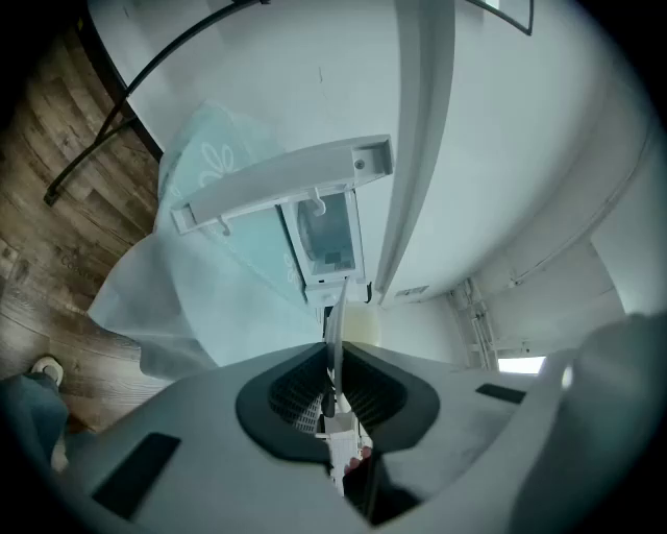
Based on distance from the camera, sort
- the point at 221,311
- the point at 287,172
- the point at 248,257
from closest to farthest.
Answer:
the point at 287,172, the point at 221,311, the point at 248,257

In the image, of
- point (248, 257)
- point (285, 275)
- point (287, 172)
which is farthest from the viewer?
point (285, 275)

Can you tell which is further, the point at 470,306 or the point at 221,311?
the point at 470,306

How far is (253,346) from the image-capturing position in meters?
0.281

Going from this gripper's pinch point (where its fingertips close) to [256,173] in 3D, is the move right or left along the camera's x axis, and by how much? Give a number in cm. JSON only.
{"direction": "left", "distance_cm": 7.3}

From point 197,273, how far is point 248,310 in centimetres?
13.4

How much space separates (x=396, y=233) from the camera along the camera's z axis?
1.263 meters

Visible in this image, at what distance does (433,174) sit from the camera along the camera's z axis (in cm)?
67.1

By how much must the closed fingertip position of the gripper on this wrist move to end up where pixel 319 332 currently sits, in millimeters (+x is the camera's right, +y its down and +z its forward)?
(-79, 305, 709)

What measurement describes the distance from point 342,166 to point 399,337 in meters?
3.187

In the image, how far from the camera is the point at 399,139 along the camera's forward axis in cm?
63.0

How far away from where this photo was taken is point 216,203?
0.422ft

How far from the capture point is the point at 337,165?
0.381 feet

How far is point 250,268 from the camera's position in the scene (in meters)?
0.323

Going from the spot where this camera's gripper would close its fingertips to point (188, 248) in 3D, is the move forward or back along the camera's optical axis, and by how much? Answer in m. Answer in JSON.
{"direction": "forward", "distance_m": 0.062}

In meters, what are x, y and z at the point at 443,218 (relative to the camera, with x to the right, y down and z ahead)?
(0.787, -0.342, 0.956)

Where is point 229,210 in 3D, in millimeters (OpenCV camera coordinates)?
(-100, -55, 133)

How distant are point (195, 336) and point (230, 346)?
0.074 metres

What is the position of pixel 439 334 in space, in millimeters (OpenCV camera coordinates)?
(1985, 1260, 2465)

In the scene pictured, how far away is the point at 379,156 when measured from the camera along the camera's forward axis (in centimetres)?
11.6

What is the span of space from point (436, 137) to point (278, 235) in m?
0.810

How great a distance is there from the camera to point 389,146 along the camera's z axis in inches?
4.29

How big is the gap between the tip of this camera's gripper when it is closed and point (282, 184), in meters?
0.135

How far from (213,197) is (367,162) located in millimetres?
148

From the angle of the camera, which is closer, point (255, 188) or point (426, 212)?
point (255, 188)

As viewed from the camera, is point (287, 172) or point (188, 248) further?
point (188, 248)

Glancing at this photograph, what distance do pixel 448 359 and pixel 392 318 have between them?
131.3cm
